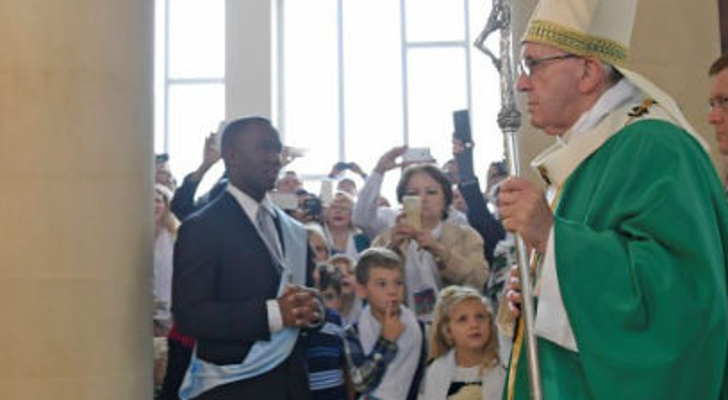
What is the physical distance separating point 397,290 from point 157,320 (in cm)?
137

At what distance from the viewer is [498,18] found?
228 cm

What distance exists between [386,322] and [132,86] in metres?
1.44

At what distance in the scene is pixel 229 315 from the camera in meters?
3.23

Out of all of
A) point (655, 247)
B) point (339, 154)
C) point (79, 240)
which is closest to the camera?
point (655, 247)

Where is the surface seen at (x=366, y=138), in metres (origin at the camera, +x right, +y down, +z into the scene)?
(0.03, -0.80, 12.67)

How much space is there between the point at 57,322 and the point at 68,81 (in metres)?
0.78

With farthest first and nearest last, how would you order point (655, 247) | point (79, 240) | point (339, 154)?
point (339, 154), point (79, 240), point (655, 247)

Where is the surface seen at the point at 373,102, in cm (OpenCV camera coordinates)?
(13, -127, 1272)

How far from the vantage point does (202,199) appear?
14.7 ft

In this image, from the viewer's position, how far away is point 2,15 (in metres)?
3.11

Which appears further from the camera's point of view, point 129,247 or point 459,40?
point 459,40

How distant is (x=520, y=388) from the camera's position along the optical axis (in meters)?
2.20

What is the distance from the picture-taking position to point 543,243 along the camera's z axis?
2.00 m

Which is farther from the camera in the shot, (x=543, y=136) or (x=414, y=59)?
(x=414, y=59)

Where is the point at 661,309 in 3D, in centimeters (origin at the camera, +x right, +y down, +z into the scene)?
(55, 20, 187)

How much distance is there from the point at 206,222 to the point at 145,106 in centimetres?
45

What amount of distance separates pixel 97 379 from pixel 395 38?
399 inches

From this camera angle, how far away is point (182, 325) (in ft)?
10.6

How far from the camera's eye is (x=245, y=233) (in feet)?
11.2

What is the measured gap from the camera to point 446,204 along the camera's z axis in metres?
4.69

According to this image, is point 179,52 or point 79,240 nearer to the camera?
point 79,240

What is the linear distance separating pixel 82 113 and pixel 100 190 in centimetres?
26
